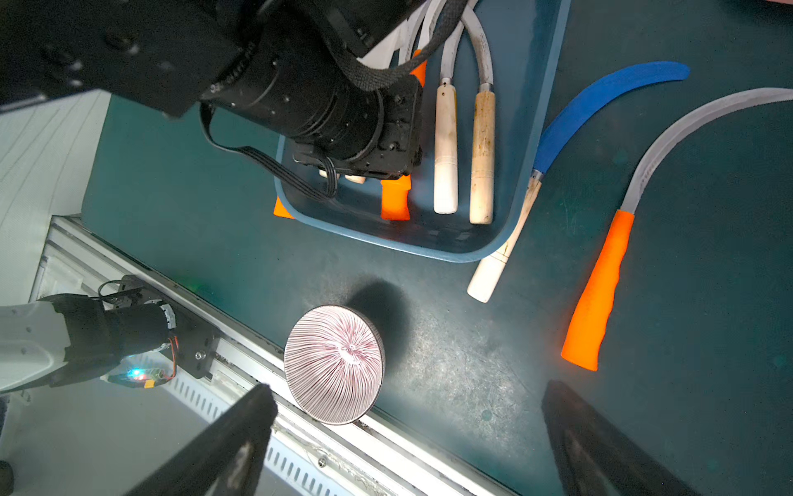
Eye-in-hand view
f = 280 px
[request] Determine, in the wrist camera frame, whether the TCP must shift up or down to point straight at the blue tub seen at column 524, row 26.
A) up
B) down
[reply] A
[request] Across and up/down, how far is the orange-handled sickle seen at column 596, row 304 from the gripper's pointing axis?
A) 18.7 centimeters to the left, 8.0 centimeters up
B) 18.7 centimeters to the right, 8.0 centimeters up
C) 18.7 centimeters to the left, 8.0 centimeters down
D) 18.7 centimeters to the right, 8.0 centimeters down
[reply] D
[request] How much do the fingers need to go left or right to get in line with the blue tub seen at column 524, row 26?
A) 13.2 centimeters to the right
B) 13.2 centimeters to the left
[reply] A
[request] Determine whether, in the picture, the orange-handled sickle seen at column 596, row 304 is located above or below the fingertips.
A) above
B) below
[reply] A
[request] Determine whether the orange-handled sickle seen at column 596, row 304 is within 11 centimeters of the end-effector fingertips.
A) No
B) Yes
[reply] A
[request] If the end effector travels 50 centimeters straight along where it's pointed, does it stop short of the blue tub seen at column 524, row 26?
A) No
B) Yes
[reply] A
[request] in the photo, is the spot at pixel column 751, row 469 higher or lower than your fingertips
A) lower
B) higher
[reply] A
